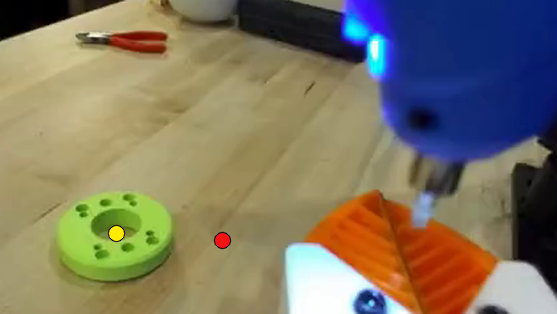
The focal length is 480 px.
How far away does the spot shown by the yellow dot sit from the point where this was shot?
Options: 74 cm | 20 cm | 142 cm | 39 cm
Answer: 39 cm
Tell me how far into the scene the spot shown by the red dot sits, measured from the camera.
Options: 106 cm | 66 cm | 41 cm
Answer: 41 cm
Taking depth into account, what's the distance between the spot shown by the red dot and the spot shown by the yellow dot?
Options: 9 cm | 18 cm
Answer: 9 cm
